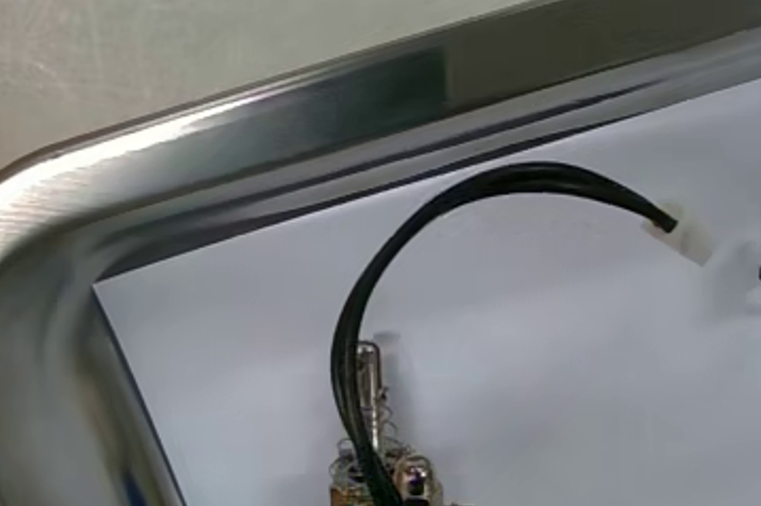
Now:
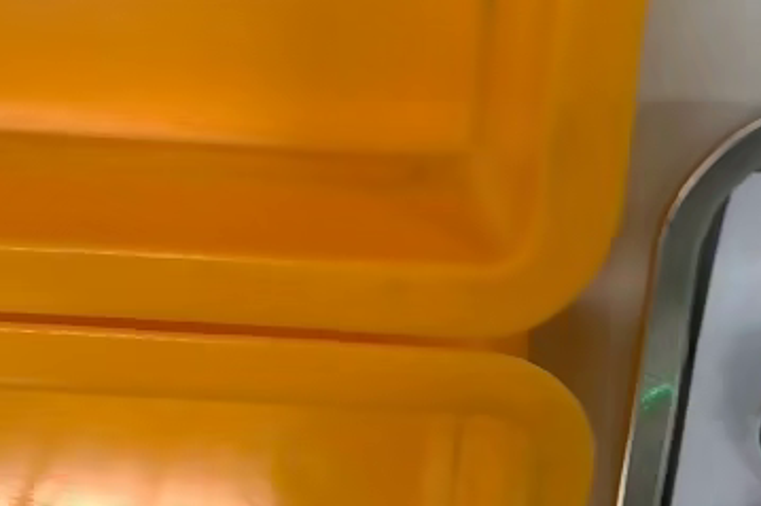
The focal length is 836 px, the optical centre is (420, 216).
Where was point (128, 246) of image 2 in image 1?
out of view
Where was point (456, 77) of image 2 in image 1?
out of view
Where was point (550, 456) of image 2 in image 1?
out of view
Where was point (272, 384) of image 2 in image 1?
out of view
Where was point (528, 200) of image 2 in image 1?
out of view
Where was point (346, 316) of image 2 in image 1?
out of view
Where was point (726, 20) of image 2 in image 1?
out of view
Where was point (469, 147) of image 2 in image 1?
out of view
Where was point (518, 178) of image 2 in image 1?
out of view
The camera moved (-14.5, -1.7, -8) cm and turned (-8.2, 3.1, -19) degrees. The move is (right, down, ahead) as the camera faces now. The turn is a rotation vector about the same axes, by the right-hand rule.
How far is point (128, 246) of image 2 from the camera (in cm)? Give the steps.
In image 1: out of view, so can't triangulate
Depth by eye ≈ 16.0 cm
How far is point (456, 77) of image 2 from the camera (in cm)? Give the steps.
In image 1: out of view, so can't triangulate
Depth by eye ≈ 21.4 cm
